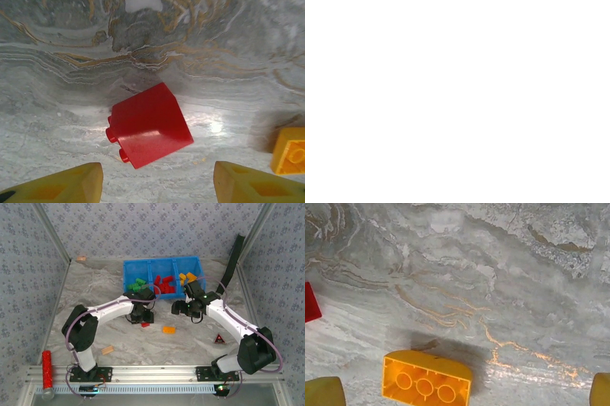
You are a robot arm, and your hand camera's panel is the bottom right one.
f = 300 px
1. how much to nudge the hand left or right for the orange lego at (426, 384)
2.7 cm left
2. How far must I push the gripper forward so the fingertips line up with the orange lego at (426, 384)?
~8.7 cm
